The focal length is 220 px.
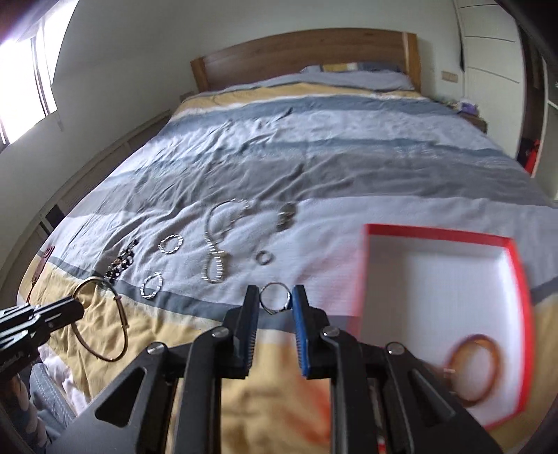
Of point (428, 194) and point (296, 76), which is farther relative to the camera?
point (296, 76)

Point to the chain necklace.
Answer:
(216, 251)

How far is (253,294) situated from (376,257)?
0.537ft

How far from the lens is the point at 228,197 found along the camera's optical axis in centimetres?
36.6

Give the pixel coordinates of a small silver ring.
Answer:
[275,303]

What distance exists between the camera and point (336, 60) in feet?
3.727

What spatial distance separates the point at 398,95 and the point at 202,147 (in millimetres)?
1080

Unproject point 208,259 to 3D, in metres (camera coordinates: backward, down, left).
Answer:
(-0.272, 0.032, 0.089)

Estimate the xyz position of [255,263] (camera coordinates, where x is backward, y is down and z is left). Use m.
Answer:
(-0.256, 0.034, 0.025)

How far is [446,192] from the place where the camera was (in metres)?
0.264

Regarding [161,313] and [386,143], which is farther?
[386,143]

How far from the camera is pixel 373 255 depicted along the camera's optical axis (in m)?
0.220

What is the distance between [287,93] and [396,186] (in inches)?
41.39

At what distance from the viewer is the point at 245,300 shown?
0.340 ft

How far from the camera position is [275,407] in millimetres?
136

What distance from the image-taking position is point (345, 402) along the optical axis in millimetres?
43

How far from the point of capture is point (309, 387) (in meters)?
0.145

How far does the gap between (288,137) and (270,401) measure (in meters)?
0.572

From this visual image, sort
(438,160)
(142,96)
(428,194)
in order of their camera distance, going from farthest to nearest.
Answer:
(142,96) > (438,160) > (428,194)

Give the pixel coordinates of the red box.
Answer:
(516,279)
